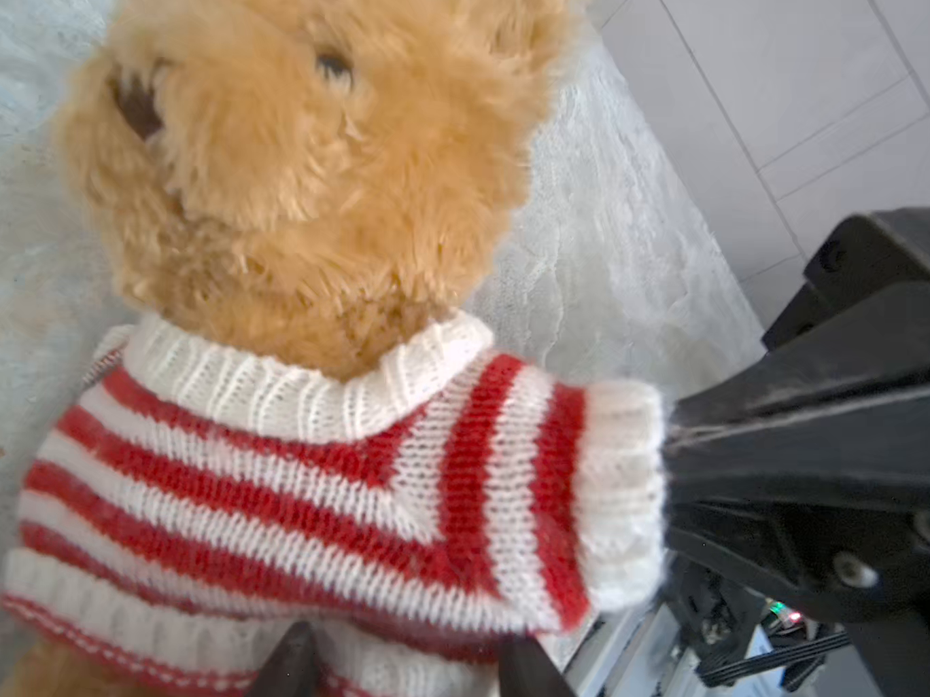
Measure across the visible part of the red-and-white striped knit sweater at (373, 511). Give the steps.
Real size: about 13.2 cm
Opposite edges: (38, 456), (661, 559)
Size in pixels = sqrt((661 - 38)^2 + (559 - 456)^2) = 631 px
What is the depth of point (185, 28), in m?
0.085
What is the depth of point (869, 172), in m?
0.446
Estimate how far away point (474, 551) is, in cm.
8.0
